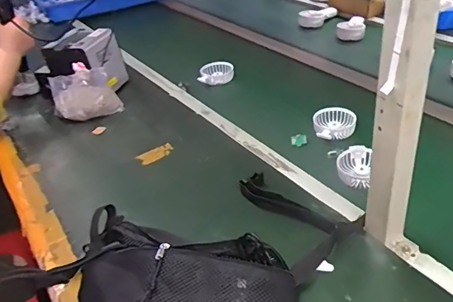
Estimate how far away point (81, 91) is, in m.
0.945
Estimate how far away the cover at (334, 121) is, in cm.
88.3
